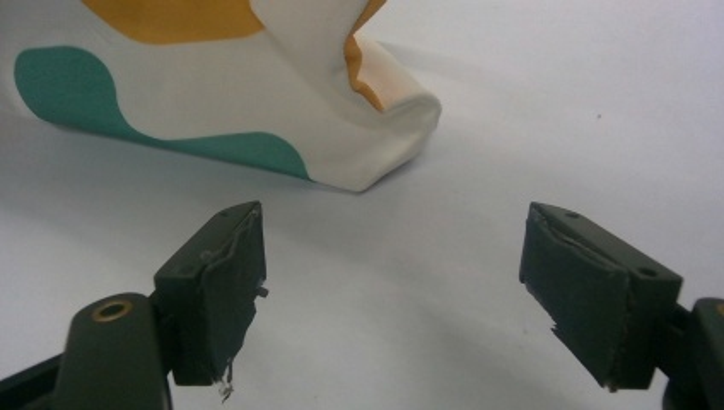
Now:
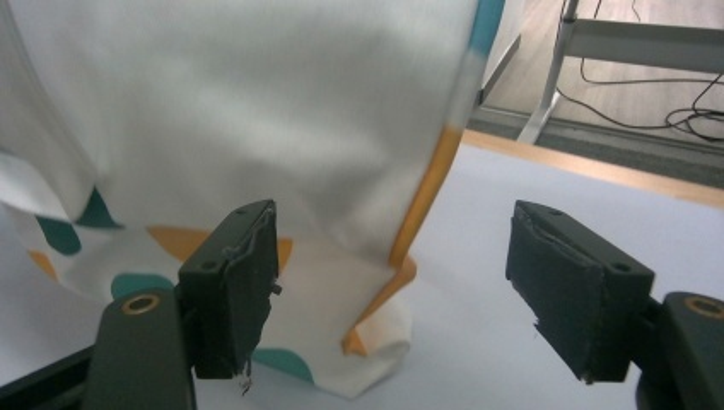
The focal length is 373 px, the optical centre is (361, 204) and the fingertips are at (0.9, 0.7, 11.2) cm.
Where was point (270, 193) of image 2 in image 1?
out of view
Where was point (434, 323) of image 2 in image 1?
[462, 113]
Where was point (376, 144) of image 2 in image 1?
out of view
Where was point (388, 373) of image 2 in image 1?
[410, 155]
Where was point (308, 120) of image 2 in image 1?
out of view
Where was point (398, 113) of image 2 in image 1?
out of view
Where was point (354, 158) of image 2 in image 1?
out of view
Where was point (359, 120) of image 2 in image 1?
out of view
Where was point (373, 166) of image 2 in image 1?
out of view
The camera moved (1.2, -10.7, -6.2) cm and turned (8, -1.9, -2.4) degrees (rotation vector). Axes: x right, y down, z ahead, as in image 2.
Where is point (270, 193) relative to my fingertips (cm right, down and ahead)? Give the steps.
Same point in image 1: out of view, so can't triangulate
Depth ≈ 15.7 cm
Right of the camera = (x - centre x) · depth / focal length = (270 - 361) · 15.7 / 373 = -3.8 cm
Down from the camera = (y - centre y) · depth / focal length = (193 - 204) · 15.7 / 373 = -0.5 cm
From the fingertips = (right, down, depth) - fingertips = (-3.8, -0.5, 15.7) - (0.9, 0.7, 11.2) = (-4.7, -1.2, 4.5) cm
Between the fingers? no
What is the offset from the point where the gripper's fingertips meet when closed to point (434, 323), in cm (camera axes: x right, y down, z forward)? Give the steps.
Same point in image 1: (462, 113)
Lens distortion: small
With the camera's turn undone = (462, 113) rotated by (-8, 1.9, 2.4) degrees = (476, 171)
Parallax in y = 171 - 323 = -152 px
Pixels from centre = 171 - 204 = -33 px
Depth = (focal length · move down - pixels from centre · move ahead) / parallax = (373 · (-10.7) - (-33) · (-6.2)) / (-152) = (-3991.1 - 204.6) / (-152) = -4195.7 / (-152) = 27.6 cm
Right of the camera = (x - centre x) · depth / focal length = (434 - 361) · 27.6 / 373 = 5.4 cm
Down from the camera = (y - centre y) · depth / focal length = (323 - 204) · 27.6 / 373 = 8.8 cm
From the fingertips = (right, down, depth) - fingertips = (5.4, 8.8, 27.6) - (0.9, 0.7, 11.2) = (4.5, 8.1, 16.4) cm
Between the fingers? no
